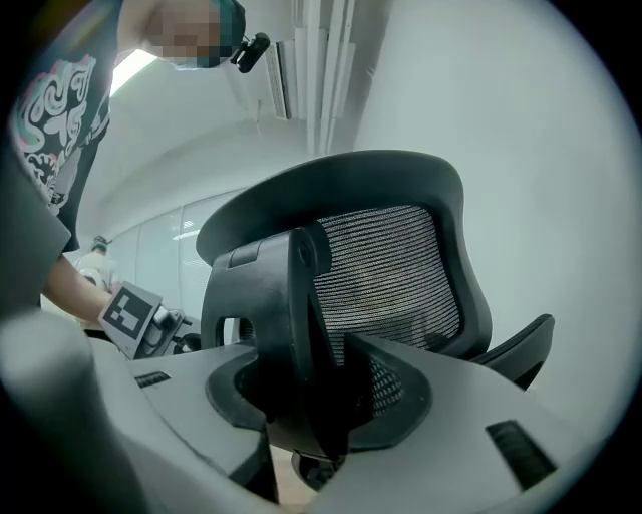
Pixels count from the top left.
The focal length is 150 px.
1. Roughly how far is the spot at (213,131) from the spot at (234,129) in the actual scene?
About 0.33 m
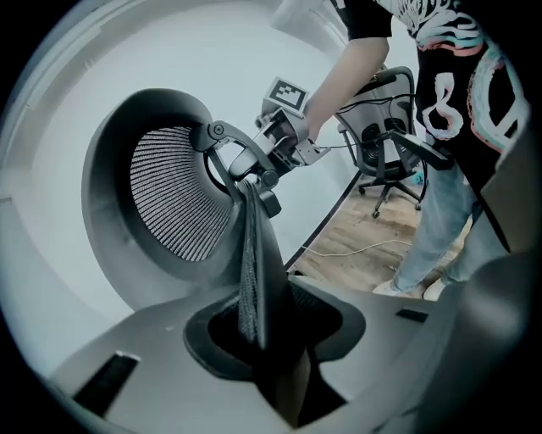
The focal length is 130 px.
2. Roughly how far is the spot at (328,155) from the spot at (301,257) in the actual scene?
About 1.04 m
